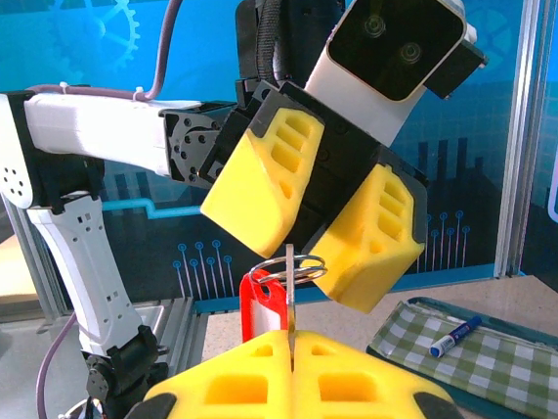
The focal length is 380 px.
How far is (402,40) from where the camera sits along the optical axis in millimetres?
153

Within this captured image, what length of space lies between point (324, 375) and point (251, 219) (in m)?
0.057

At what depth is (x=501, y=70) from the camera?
2.449 feet

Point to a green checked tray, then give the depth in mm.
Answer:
(521,361), 580 mm

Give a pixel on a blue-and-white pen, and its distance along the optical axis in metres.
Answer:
(455,335), 0.630 metres

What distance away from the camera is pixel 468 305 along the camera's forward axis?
737 millimetres

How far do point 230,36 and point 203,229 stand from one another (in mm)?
381

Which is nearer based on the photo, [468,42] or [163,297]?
[468,42]

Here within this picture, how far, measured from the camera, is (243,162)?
0.123 meters

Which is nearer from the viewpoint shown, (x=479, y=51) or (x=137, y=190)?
(x=479, y=51)

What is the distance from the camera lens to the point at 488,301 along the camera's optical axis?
2.443 ft

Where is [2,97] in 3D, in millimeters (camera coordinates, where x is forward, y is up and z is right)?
(364, 106, -262)

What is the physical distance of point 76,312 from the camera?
485mm

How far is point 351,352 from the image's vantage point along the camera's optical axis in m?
0.077

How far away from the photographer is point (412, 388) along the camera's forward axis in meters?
0.063

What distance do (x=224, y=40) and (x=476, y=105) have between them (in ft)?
1.692

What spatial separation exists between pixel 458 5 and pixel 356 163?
0.246 feet

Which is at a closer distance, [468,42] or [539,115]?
[468,42]

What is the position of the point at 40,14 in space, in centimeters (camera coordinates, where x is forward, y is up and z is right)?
(66.1, 33.6, -41.0)
